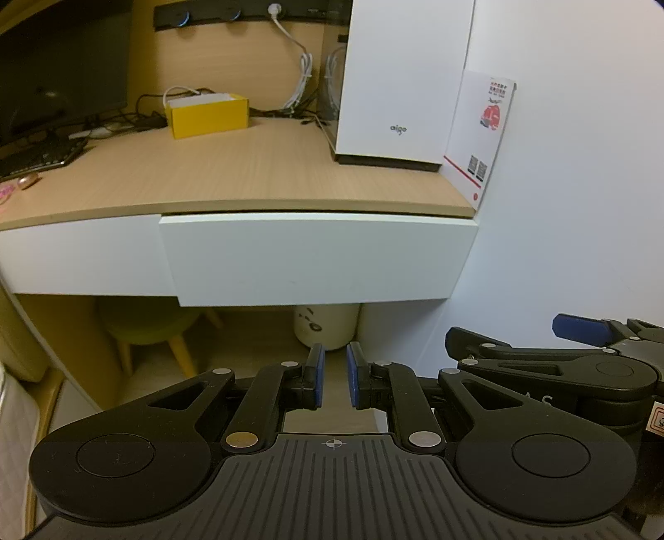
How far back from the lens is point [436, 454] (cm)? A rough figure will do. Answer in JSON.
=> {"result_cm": 6}
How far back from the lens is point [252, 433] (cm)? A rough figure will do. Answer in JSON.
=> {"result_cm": 6}
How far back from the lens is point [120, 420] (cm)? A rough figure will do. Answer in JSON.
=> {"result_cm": 6}
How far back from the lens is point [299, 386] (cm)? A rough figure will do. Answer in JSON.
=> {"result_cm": 10}
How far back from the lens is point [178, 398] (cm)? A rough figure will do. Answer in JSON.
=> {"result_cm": 8}
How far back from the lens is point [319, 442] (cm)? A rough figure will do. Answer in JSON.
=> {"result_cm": 6}
